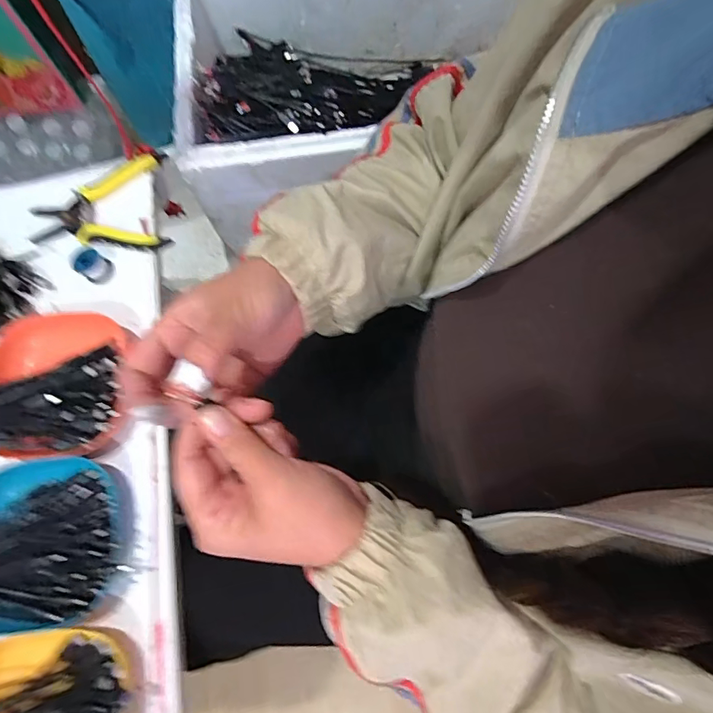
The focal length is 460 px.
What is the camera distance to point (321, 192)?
0.31 metres

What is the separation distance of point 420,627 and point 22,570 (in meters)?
0.34

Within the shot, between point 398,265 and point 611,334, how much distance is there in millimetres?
185

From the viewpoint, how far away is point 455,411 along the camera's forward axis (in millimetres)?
303

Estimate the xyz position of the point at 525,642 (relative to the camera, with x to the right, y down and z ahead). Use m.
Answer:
(0.091, 0.154, 0.247)

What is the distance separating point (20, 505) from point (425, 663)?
0.38 m

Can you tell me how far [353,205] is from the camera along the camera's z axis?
320mm

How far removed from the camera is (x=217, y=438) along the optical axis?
252mm

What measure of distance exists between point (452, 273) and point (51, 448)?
0.38 metres

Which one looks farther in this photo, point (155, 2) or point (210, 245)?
point (210, 245)

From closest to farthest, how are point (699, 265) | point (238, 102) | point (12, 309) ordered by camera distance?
point (699, 265) → point (12, 309) → point (238, 102)

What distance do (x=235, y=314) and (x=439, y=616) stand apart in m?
0.20

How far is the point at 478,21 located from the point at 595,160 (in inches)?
28.74

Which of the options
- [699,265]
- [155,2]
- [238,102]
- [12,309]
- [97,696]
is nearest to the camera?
[699,265]

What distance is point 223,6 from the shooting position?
67.5 cm

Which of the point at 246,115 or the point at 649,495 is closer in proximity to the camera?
the point at 649,495

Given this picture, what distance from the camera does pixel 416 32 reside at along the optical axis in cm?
75.0

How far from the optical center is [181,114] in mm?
587

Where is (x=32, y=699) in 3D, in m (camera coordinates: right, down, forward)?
(-0.262, 0.278, 0.372)

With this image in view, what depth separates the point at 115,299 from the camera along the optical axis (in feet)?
1.59

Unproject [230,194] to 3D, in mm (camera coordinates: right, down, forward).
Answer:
(-167, -214, 610)

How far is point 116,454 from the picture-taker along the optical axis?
0.44 meters

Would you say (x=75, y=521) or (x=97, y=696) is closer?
(x=97, y=696)
